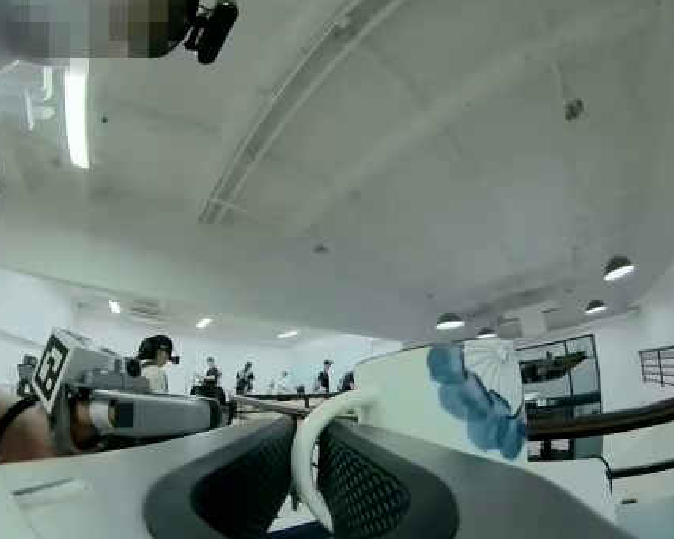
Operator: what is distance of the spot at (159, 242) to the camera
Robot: 2737 mm
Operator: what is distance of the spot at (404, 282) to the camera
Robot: 5781 mm
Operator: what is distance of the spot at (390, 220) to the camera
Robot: 3865 mm
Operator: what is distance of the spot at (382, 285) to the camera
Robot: 5364 mm
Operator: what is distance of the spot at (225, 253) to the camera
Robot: 3325 mm
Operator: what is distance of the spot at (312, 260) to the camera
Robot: 4298 mm
